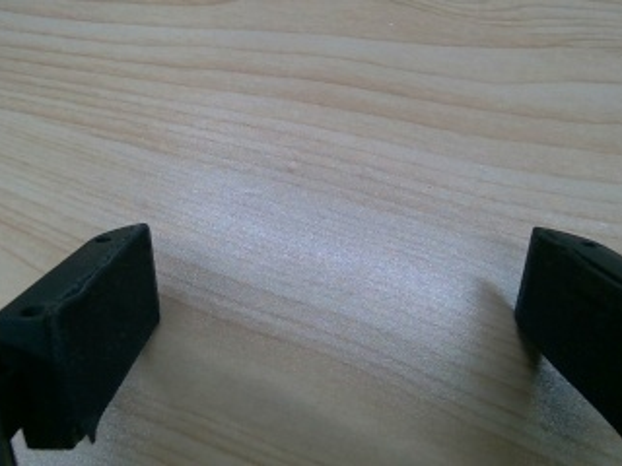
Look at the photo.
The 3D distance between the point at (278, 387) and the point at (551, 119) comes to 11.0 centimetres.
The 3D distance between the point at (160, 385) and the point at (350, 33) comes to 12.2 centimetres.
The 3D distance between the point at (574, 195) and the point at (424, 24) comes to 7.5 centimetres.
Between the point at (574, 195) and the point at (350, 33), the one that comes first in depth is the point at (574, 195).
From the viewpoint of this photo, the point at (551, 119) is 12.8 centimetres away.
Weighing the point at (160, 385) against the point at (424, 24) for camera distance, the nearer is the point at (160, 385).
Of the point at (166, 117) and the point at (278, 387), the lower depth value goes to the point at (278, 387).
